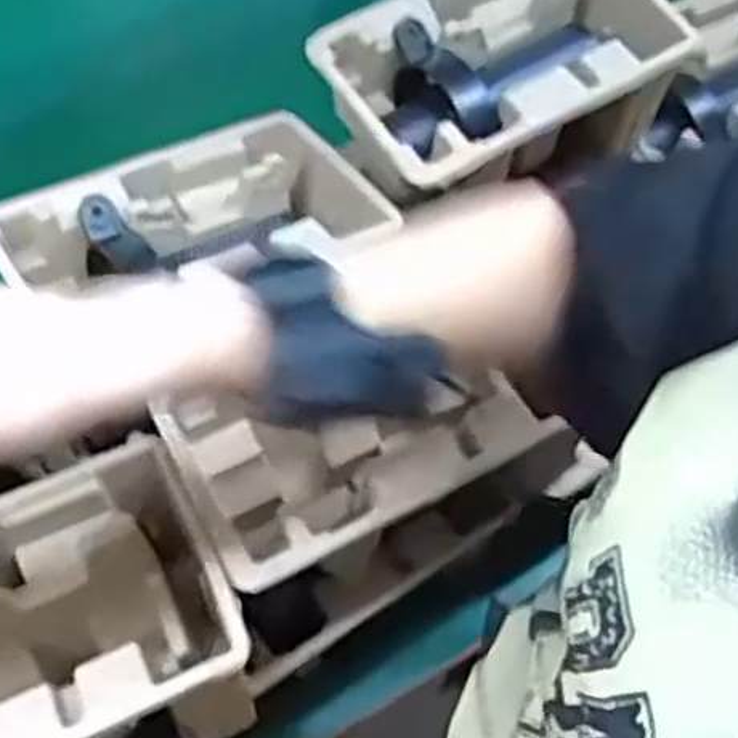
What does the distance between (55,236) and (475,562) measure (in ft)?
1.10

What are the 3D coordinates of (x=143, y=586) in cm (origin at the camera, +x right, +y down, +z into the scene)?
(-12.5, 12.1, 56.7)

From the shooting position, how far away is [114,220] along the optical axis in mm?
626

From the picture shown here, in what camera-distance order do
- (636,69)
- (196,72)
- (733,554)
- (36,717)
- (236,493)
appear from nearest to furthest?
1. (733,554)
2. (36,717)
3. (236,493)
4. (636,69)
5. (196,72)

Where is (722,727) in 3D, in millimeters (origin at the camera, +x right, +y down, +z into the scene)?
(91, 93, 267)

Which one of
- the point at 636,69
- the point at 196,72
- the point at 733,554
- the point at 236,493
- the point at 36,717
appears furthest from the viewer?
the point at 196,72

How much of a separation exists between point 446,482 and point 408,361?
175 mm

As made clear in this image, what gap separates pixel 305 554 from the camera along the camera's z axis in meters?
0.51

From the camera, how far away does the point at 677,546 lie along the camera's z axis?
0.949 ft

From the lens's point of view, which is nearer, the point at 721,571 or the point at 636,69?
the point at 721,571

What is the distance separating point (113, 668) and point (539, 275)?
269mm

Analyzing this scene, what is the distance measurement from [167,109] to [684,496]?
1297mm

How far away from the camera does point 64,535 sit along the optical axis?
1.796 ft

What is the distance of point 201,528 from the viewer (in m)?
0.51

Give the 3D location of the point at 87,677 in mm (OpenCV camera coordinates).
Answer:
(-132, 145, 480)

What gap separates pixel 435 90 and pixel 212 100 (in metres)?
0.92

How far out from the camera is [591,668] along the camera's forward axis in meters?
0.32

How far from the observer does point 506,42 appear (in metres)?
0.71

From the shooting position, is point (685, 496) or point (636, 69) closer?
point (685, 496)

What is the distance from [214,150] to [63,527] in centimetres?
27.3

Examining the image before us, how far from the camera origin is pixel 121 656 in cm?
48.4

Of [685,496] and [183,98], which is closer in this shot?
[685,496]

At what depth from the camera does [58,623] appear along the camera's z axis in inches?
21.80
